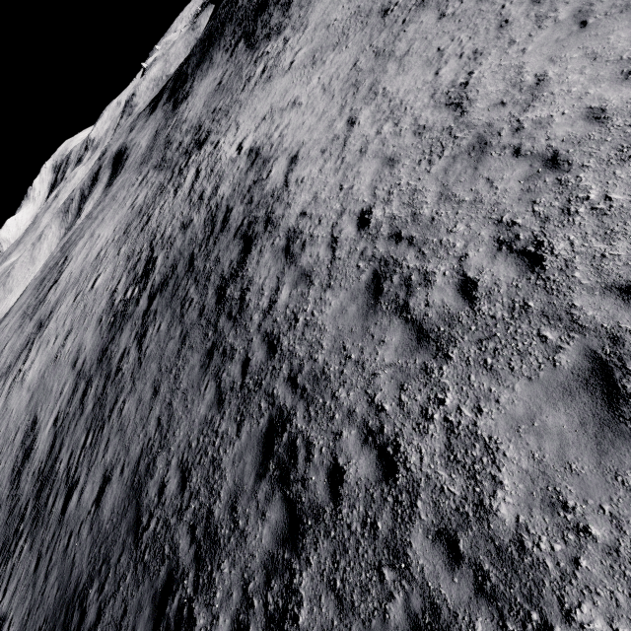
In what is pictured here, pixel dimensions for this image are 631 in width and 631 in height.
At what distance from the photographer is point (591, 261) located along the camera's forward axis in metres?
4.69

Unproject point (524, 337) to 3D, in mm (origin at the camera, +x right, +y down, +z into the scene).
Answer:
(3139, 334, 4750)

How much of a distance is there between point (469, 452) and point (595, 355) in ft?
6.82

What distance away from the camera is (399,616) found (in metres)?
4.16

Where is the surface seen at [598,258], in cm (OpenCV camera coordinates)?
(418, -84, 465)

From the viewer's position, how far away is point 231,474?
7234 mm

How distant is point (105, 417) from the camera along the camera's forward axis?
42.7 ft

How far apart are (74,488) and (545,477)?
1558 cm

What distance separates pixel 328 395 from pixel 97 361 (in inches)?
605

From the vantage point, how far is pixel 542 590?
3.46 metres

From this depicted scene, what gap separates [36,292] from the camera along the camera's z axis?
39.7 meters

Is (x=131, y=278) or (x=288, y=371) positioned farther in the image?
(x=131, y=278)

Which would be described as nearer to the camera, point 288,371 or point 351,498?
point 351,498

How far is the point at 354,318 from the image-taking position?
6973 mm

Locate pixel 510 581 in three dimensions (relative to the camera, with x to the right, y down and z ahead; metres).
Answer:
(2.25, 3.07, 3.65)

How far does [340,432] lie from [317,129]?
41.1 feet

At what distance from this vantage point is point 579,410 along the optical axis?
3975 millimetres

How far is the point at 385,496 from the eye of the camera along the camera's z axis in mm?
4930

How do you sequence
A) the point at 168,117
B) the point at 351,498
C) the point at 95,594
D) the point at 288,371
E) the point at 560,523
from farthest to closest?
1. the point at 168,117
2. the point at 95,594
3. the point at 288,371
4. the point at 351,498
5. the point at 560,523

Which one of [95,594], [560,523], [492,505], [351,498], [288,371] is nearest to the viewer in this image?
[560,523]

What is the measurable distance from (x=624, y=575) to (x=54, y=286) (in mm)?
43840

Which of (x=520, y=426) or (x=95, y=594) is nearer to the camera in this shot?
(x=520, y=426)

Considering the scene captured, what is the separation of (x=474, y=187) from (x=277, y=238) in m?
6.19
